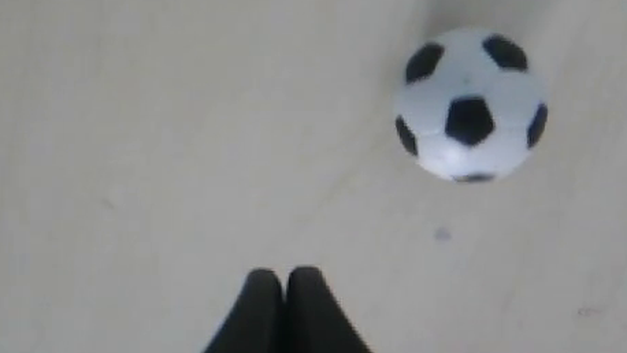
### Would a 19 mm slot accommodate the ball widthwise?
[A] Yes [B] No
[B] No

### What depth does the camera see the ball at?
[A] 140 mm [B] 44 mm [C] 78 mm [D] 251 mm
[A] 140 mm

